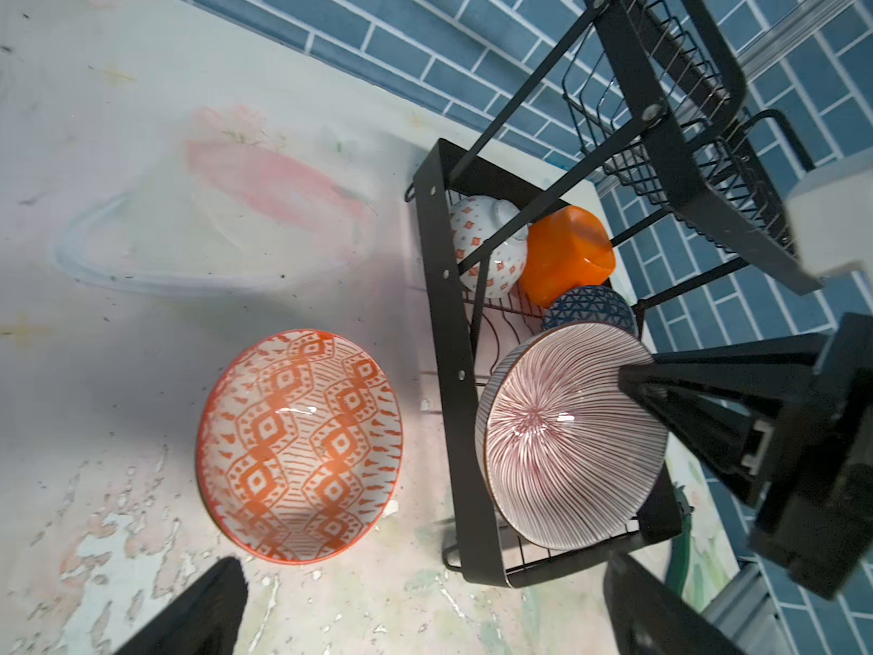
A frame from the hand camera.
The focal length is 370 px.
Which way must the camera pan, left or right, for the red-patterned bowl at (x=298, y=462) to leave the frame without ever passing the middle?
Right.
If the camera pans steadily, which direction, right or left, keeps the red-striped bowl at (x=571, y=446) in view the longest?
Right.
